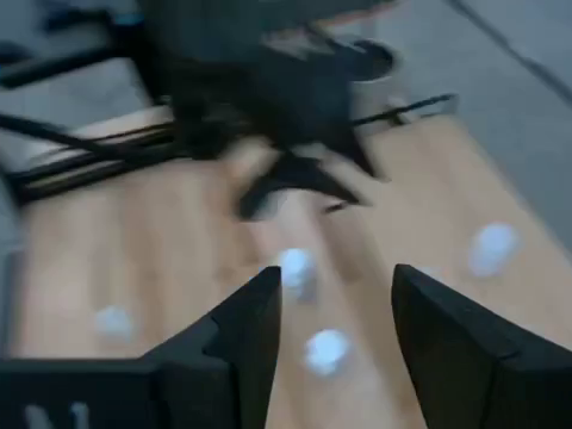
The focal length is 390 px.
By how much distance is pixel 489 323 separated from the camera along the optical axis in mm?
70

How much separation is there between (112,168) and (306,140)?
23.88 inches

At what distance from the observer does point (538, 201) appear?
5.439 feet

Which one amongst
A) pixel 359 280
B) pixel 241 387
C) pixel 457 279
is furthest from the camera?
pixel 359 280

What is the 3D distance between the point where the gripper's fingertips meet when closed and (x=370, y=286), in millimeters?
494

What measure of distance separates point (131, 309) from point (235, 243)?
0.190m

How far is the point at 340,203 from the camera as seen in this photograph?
26.80 inches

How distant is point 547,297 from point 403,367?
205 millimetres

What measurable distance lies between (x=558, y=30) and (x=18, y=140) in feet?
9.690

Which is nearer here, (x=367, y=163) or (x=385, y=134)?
(x=367, y=163)

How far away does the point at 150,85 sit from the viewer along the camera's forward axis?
3.567 ft

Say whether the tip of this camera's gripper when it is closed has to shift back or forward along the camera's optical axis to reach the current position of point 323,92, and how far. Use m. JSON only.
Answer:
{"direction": "forward", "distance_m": 0.161}

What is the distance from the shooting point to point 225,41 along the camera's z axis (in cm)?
22.0

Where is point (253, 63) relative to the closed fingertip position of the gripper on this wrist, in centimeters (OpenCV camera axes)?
(-3.6, -11.7, 14.3)

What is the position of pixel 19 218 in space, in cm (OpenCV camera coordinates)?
(-49.7, 0.8, 73.7)

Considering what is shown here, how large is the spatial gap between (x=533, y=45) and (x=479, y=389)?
2.914m

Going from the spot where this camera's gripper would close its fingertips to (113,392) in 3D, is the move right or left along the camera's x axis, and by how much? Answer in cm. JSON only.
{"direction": "left", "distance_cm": 3.1}

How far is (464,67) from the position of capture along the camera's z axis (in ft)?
7.430

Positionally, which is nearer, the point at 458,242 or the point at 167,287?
the point at 458,242

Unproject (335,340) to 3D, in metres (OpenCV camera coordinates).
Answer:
(0.060, 0.150, 0.458)

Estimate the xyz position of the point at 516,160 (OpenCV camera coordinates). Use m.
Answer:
(1.115, -0.263, 1.808)

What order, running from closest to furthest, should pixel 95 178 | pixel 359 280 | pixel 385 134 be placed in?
pixel 385 134, pixel 359 280, pixel 95 178

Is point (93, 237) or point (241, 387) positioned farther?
point (93, 237)

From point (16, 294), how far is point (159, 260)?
0.241m

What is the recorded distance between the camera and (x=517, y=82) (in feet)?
6.991

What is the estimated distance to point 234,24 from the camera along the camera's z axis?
0.218m

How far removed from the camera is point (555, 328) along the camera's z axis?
371mm
